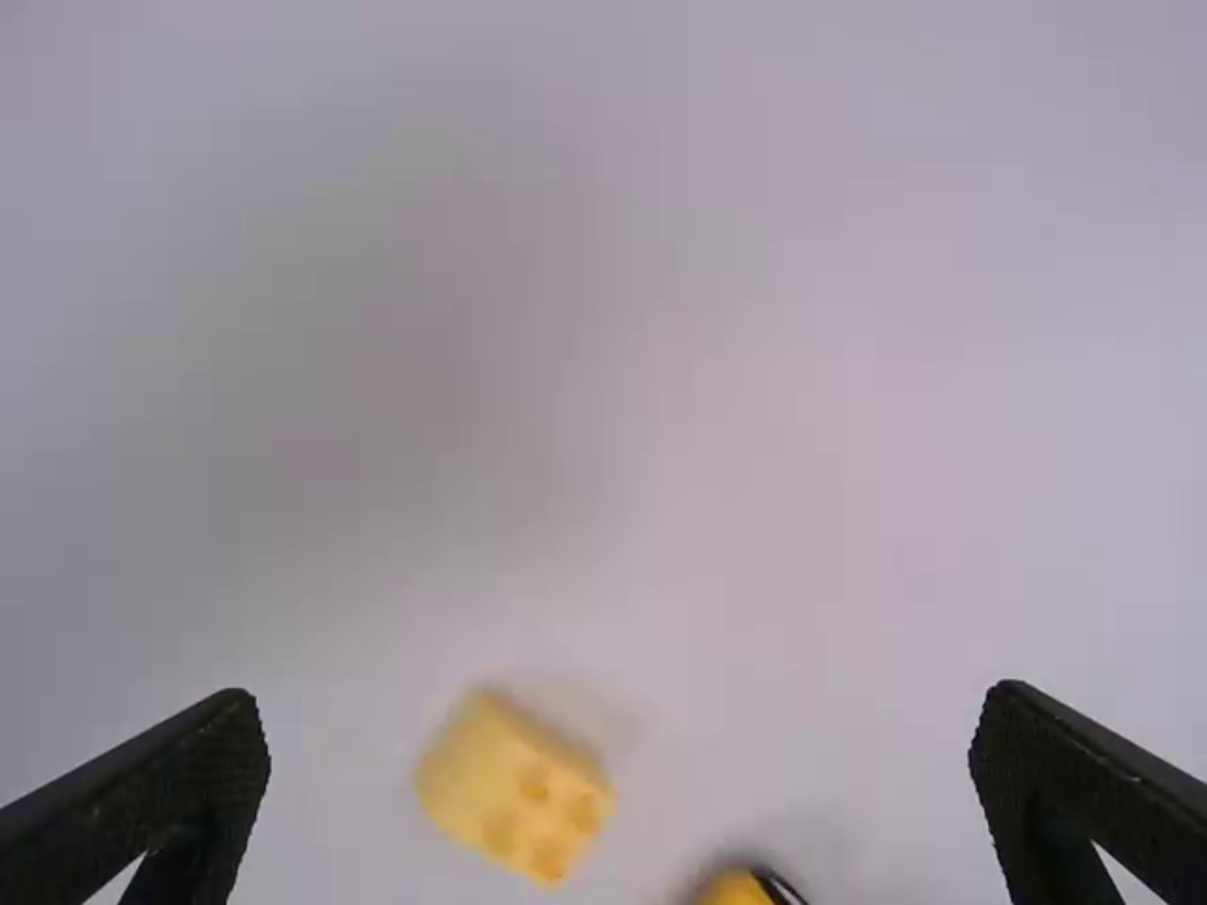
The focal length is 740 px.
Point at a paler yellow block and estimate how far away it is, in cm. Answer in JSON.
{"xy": [510, 787], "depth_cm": 19.7}
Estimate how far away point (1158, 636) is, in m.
0.267
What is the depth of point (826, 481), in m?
0.229
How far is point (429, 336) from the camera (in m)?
0.198
